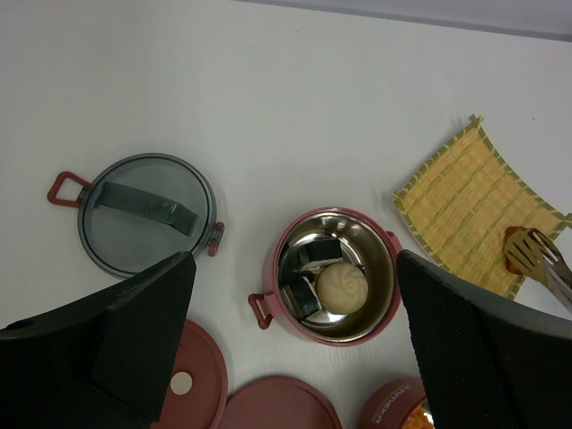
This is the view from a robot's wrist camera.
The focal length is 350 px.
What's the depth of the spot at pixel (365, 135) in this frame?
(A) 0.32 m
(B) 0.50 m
(B)
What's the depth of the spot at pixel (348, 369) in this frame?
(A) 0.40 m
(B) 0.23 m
(A)
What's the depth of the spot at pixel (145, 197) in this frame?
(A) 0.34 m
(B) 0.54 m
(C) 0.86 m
(A)
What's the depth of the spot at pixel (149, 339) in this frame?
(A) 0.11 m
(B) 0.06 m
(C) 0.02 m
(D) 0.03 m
(A)
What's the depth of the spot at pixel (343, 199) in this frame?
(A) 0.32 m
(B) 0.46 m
(B)
